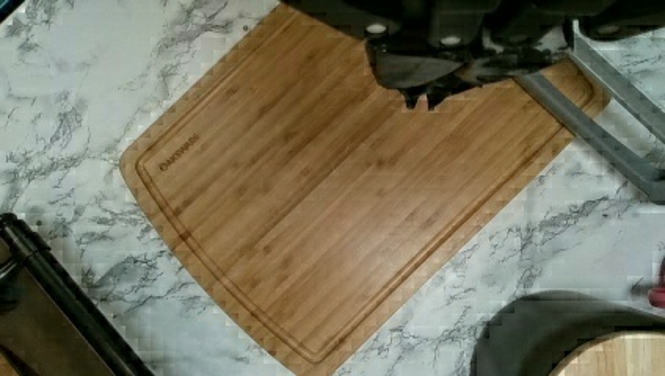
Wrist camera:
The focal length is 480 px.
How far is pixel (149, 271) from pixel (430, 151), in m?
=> 0.293m
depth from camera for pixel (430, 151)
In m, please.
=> 0.461m
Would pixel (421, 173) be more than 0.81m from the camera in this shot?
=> no
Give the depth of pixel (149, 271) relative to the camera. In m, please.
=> 0.467m
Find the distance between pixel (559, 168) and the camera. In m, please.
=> 0.469m
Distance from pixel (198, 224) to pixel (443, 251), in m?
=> 0.235m
